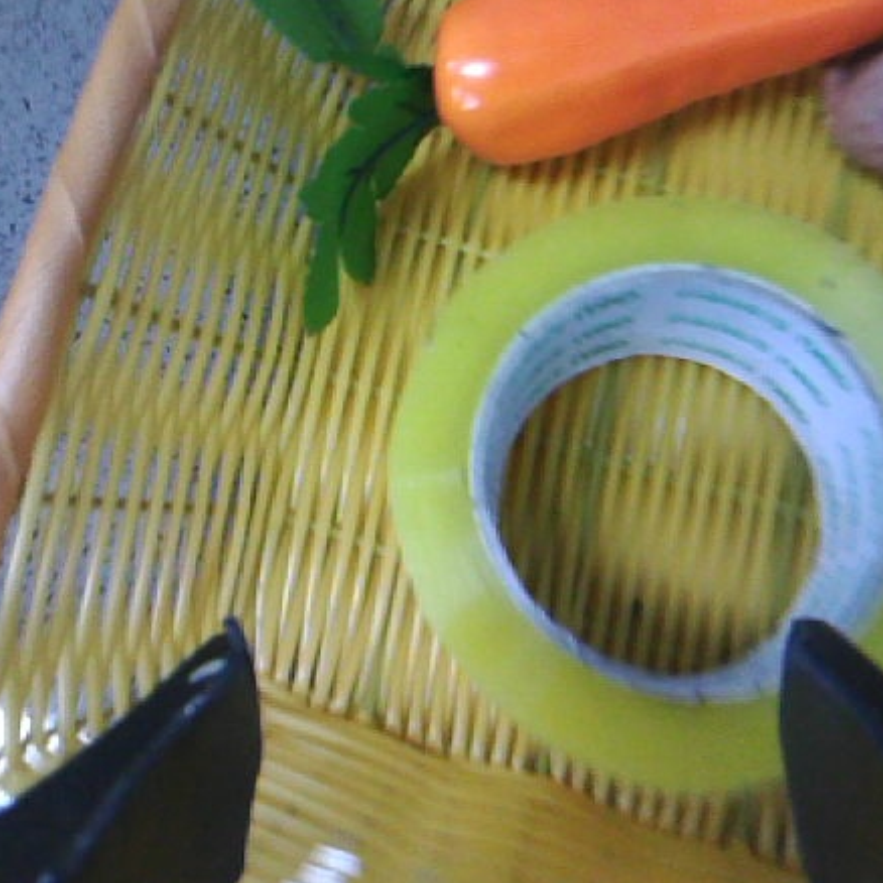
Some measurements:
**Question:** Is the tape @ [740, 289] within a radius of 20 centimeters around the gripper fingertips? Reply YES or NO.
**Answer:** YES.

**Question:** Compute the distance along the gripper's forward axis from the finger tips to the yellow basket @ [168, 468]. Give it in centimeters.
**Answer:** 10.6 centimeters.

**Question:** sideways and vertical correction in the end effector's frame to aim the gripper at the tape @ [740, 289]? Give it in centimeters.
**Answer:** Right 4.6 centimeters, then up 2.9 centimeters.

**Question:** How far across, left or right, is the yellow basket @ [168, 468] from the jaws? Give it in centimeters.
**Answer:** Left 7.5 centimeters.

